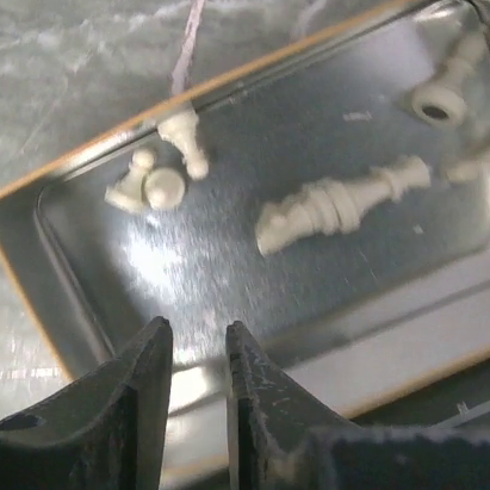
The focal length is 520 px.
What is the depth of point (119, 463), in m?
0.075
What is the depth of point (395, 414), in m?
0.219
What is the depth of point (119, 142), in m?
0.199
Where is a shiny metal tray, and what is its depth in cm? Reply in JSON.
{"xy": [471, 265], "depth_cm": 21.5}
